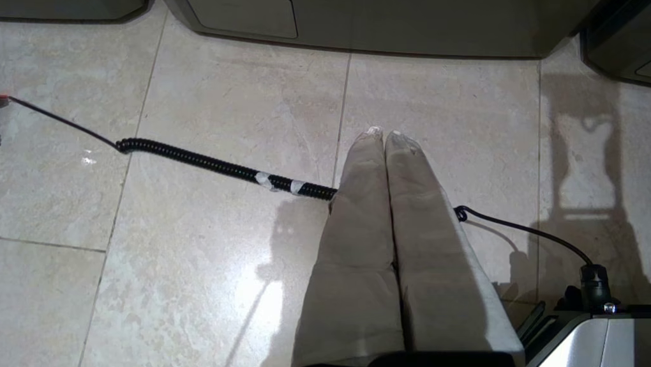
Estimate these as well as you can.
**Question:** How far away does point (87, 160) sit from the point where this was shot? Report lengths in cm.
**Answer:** Roughly 68.9 cm.

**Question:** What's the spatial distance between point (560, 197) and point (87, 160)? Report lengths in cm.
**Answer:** About 75.9 cm.

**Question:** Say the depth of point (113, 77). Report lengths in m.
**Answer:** Looks like 0.715 m.

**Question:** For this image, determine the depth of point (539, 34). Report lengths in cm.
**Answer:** 60.9 cm from the camera.

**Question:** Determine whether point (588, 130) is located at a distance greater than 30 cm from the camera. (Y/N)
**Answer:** Y.

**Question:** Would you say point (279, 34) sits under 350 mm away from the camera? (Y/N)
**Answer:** N.

